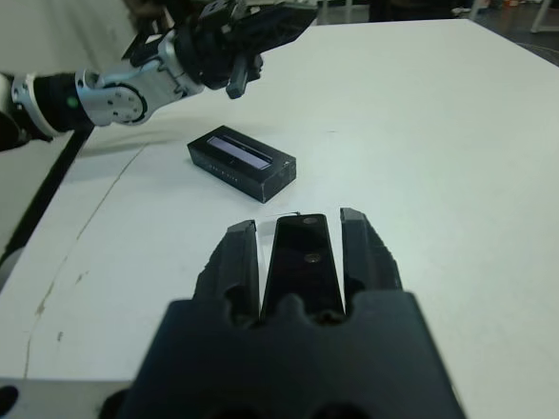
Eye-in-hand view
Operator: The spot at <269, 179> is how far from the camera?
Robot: 279 millimeters
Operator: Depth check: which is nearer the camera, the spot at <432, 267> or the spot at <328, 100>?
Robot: the spot at <432, 267>
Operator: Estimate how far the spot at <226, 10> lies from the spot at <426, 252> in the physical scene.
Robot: 285 millimeters
